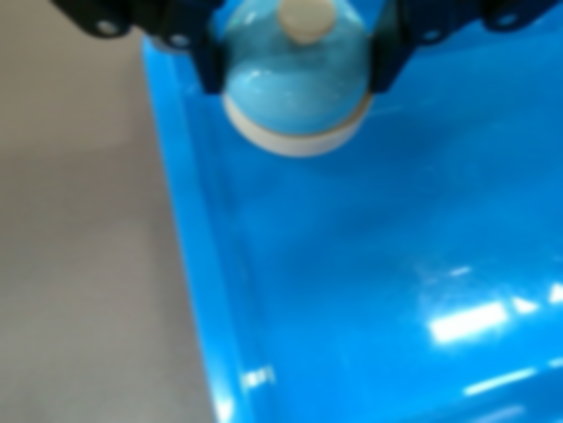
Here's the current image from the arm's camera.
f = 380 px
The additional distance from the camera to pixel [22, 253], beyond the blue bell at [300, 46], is 6.1 centimetres.
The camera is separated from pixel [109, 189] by 20.4 centimetres.
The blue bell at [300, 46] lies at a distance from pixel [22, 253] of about 17.0 centimetres.
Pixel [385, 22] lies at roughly 13.3 centimetres from the camera.
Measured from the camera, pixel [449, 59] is 25.2 centimetres away.
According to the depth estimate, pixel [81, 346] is 17.5 centimetres from the camera.
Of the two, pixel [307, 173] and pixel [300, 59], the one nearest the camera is pixel [300, 59].
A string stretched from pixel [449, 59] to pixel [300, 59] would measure 16.9 centimetres.
